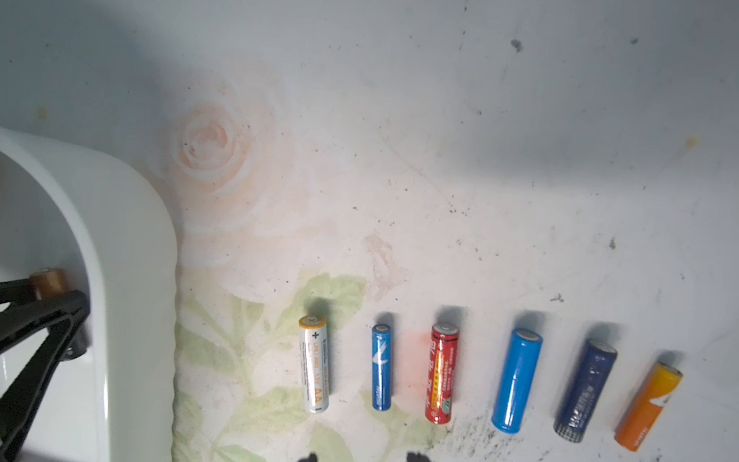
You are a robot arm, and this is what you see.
Point column 526, row 104 is at a depth of 6 in.
The distance from the camera to point column 384, row 339 comes out to 7 in.
In the comparison between point column 60, row 105 and point column 622, row 13, the closer to the camera is point column 622, row 13.
Along the camera's viewing axis, point column 557, row 402 is 7 in out.
